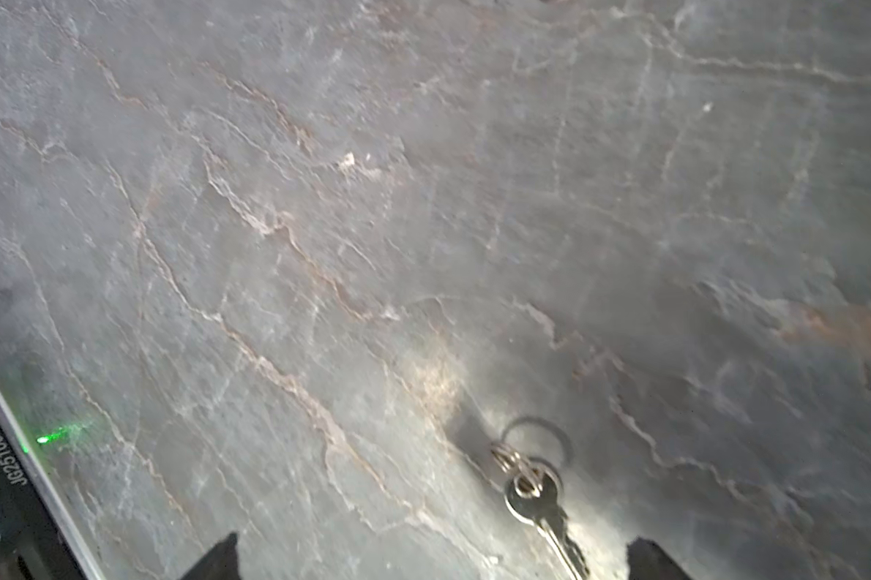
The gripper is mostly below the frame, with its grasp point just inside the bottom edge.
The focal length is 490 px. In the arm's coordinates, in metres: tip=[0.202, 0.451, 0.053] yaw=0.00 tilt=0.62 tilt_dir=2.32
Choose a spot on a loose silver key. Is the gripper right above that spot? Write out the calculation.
Loose silver key: pixel (539, 509)
Where the gripper would land: (494, 487)
Offset right in the image ~ 0.012 m
Offset up in the image ~ -0.003 m
Image right, in the arm's axes = (cos(yaw), sin(yaw)) = (cos(0.00), sin(0.00)) = (1.000, 0.000)
Image up, in the arm's axes = (-sin(yaw), cos(yaw)) = (0.000, 1.000)
Move = offset right * image right + offset up * image up = 0.012 * (1.000, 0.000) + (-0.003) * (0.000, 1.000) = (0.012, -0.003) m
Target = tip + move = (0.202, 0.451) + (0.012, -0.003) = (0.214, 0.448) m
Distance to move = sqrt(0.012**2 + (-0.003)**2) = 0.012 m
Lined up (within 0.02 m)? 0.012 < 0.02, so yes
